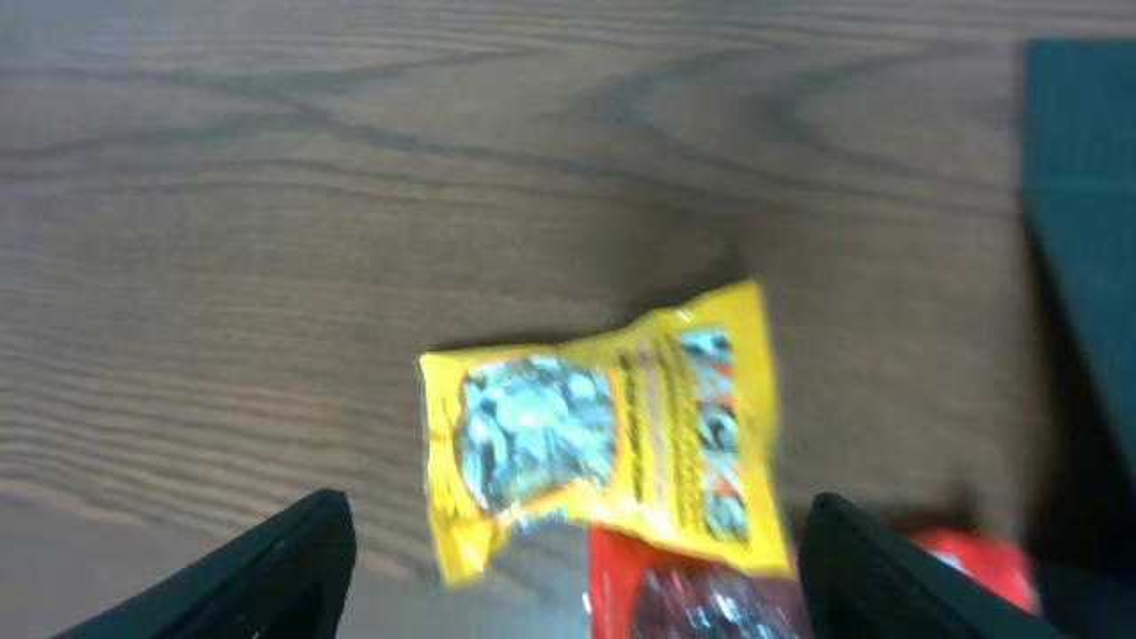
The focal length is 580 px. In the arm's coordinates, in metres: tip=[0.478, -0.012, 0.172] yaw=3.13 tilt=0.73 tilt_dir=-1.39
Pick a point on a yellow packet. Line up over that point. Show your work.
Yellow packet: at (606, 428)
Going straight down, the gripper lands at: (627, 494)
Error right in the picture ~ -0.008 m
Error up in the picture ~ 0.025 m
Picture right, in the arm's axes = (cos(yaw), sin(yaw)) = (cos(3.13), sin(3.13)) = (-1.000, 0.012)
Picture up, in the arm's axes = (-sin(yaw), cos(yaw)) = (-0.012, -1.000)
Move = error right * picture right + error up * picture up = -0.008 * (-1.000, 0.012) + 0.025 * (-0.012, -1.000) = (0.008, -0.025) m
Target = tip + move = (0.478, -0.012) + (0.008, -0.025) = (0.486, -0.037) m
Length of the move = sqrt(0.008**2 + (-0.025)**2) = 0.026 m
Lined up already (within 0.02 m)? 0.026 >= 0.02, so no
